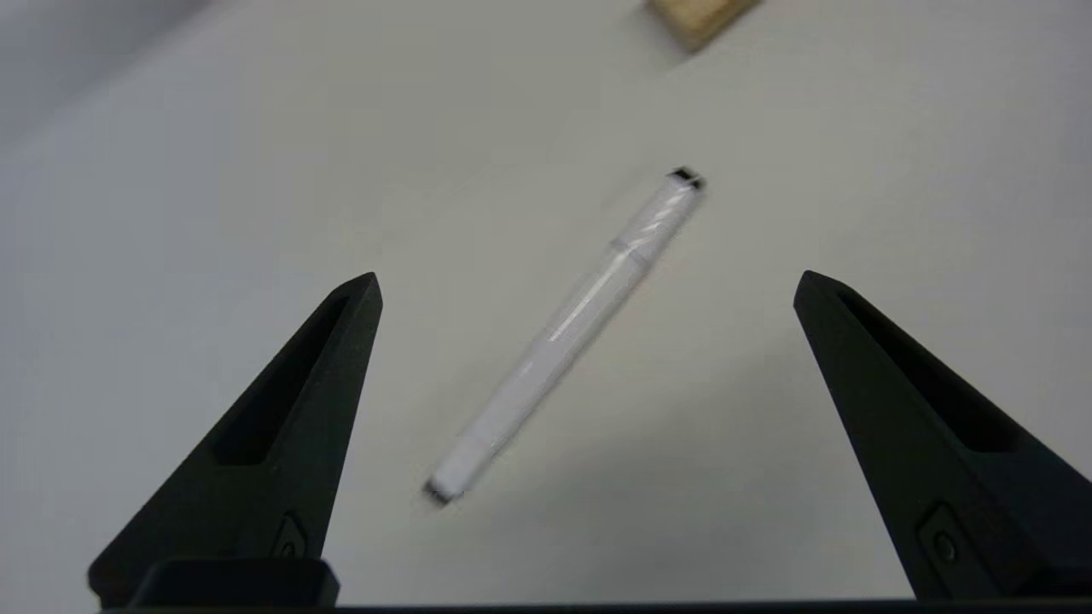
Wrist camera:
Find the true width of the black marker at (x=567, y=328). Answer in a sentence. From the image, the width of the black marker at (x=567, y=328) is estimated at 0.018m.
